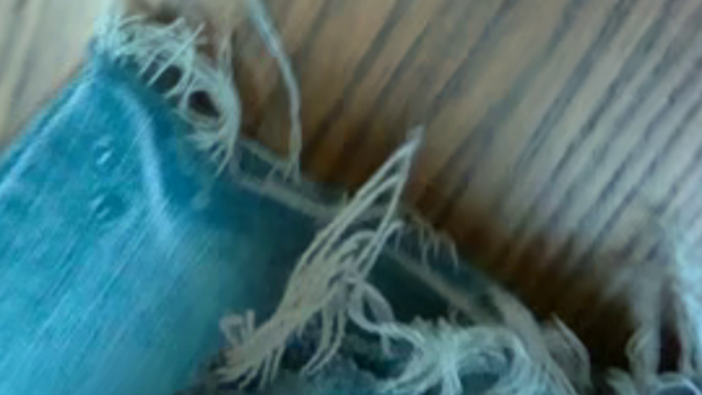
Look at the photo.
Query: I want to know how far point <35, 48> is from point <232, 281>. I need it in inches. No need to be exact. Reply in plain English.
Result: The distance separating point <35, 48> and point <232, 281> is roughly 2 in.
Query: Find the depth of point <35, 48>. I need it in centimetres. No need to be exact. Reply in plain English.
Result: The estimated depth of point <35, 48> from the camera is 14 cm.
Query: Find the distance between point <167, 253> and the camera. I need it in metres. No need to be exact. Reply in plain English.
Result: The depth of point <167, 253> is 0.15 m.
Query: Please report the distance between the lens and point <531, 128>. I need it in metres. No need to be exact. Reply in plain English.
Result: The range from the camera to point <531, 128> is 0.15 m.
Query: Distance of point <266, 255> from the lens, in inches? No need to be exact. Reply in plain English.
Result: The camera is separated from point <266, 255> by 6 in.
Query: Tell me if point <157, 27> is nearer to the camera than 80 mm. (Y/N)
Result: N
